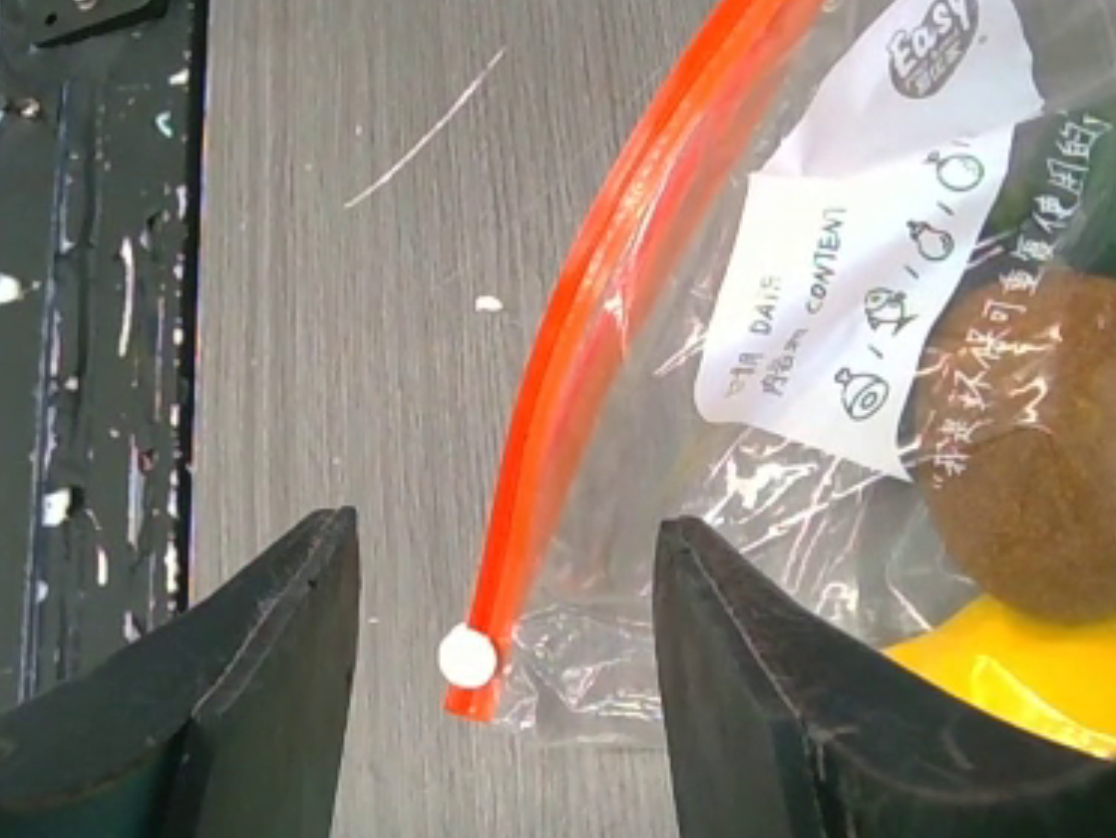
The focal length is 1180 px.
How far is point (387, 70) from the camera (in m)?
0.434
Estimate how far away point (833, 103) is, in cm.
25.4
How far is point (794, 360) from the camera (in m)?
0.244
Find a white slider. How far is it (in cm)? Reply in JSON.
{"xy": [471, 650], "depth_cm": 31.2}
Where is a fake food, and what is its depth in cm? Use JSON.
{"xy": [1057, 417], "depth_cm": 22.3}
